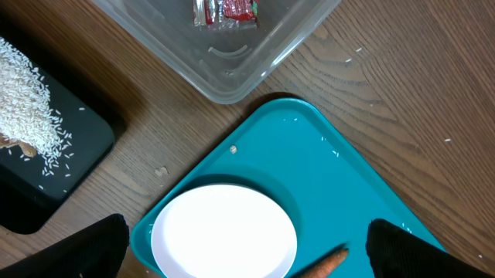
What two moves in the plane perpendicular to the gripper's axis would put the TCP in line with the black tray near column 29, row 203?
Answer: 0.27 meters left; 0.14 meters down
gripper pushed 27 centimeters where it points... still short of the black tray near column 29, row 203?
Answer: No
